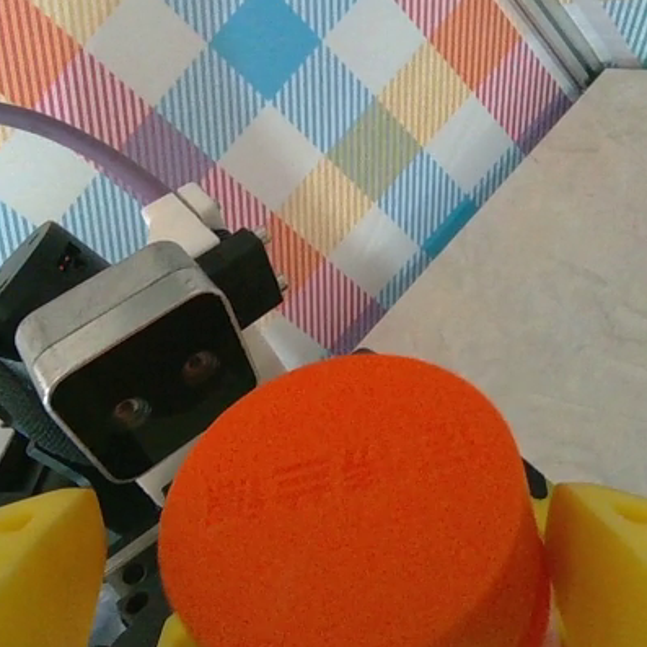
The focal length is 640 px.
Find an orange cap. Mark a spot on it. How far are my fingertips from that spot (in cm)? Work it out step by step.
Where the fingertips would meet: pixel (320, 520), depth ≈ 9.3 cm
Orange cap: pixel (347, 520), depth ≈ 7.8 cm
Ahead = object depth − fingertip depth = 7.8 − 9.3 = -1.5 cm
Right of the fingertips ≈ 0.3 cm
Down from the fingertips ≈ -0.6 cm
Straight-line distance = √(ahead² + right² + down²) = √((-1.5)² + 0.3² + (-0.6)²) = 1.6 cm
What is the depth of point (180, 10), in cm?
64.3
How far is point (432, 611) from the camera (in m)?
0.07
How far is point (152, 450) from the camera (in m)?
0.15
